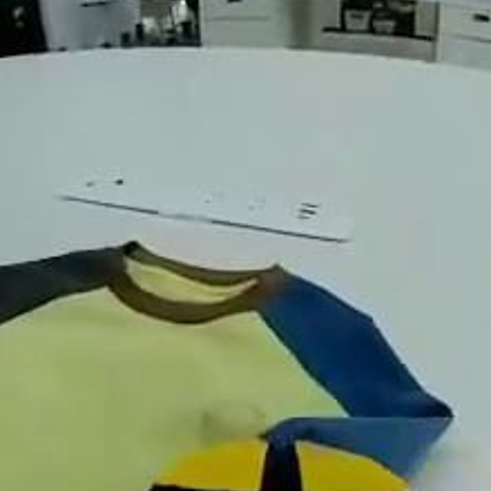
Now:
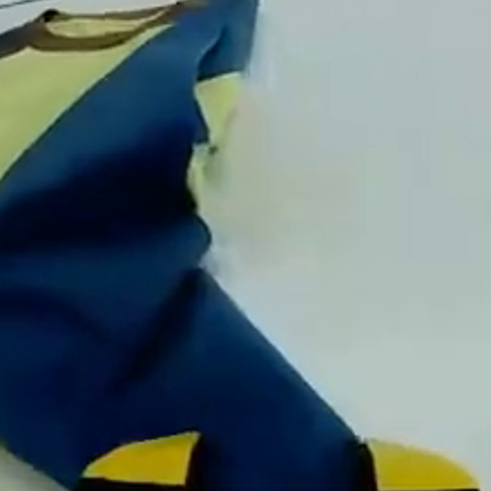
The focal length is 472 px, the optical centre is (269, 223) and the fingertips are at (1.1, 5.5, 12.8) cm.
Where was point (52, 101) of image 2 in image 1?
[132, 382]
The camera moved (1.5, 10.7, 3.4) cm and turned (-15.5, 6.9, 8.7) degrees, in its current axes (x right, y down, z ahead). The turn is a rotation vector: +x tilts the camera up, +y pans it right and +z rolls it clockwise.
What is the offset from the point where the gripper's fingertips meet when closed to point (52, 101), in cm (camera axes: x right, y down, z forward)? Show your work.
Match in image 1: (132, 382)
Lens distortion: too large to triangulate
Depth by eye: about 23.8 cm
Right of the camera: about -12.1 cm
Down from the camera: about -6.8 cm
Offset = (right, down, depth) - fingertips = (-12.1, -6.8, 23.8) - (1.1, 5.5, 12.8) = (-13.2, -12.3, 11.0) cm
Between the fingers? no
